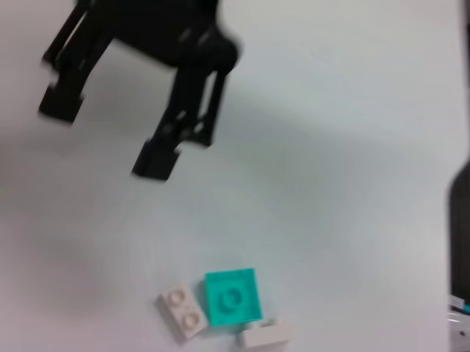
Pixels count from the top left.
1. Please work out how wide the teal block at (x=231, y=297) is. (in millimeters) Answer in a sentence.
The physical width of the teal block at (x=231, y=297) comes out to 34 mm.
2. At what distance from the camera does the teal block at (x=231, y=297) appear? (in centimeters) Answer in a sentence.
The teal block at (x=231, y=297) is at a depth of 27.6 cm.
